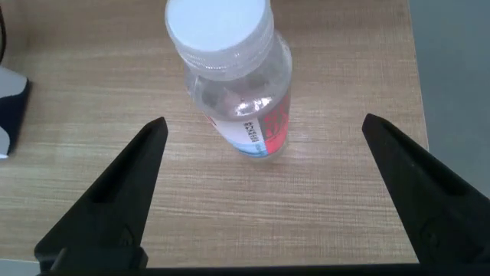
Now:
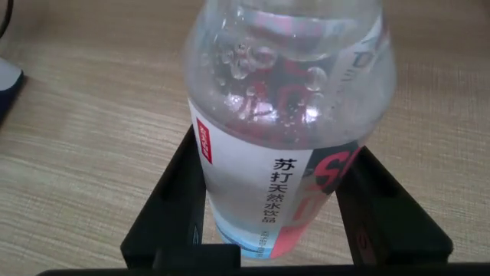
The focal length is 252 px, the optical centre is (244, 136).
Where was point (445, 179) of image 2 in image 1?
[348, 90]
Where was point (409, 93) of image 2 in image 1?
[320, 34]
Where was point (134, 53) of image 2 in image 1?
[109, 47]
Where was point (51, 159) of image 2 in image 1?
[67, 138]
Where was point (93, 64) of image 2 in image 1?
[79, 62]
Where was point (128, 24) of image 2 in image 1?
[99, 25]
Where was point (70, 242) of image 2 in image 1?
hidden
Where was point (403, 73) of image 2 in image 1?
[314, 19]
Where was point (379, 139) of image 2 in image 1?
[300, 72]
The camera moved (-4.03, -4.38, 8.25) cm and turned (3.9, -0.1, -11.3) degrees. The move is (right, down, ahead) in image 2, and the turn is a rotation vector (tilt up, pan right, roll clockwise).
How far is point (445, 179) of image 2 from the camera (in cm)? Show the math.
In image 1: (348, 90)
Lens distortion: small
With the camera's turn undone = (348, 90) rotated by (-3.9, 0.1, 11.3) degrees = (353, 128)
Shift in x = 353 - 445 = -92 px
Pixels from centre = 353 - 244 = 109 px
Depth = (focal length × move right - pixels from centre × move ahead) / shift = (252 × (-4.03) - 109 × 8.25) / (-92) = (-1015.56 - 899.25) / (-92) = -1914.81 / (-92) = 20.8 cm
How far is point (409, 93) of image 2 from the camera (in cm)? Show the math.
In image 1: (320, 34)
Lens distortion: small
With the camera's turn undone = (320, 34) rotated by (-3.9, 0.1, 11.3) degrees = (335, 70)
Shift in x = 335 - 409 = -74 px
Pixels from centre = 335 - 244 = 91 px
Depth = (focal length × move right - pixels from centre × move ahead) / shift = (252 × (-4.03) - 91 × 8.25) / (-74) = (-1015.56 - 750.75) / (-74) = -1766.31 / (-74) = 23.9 cm
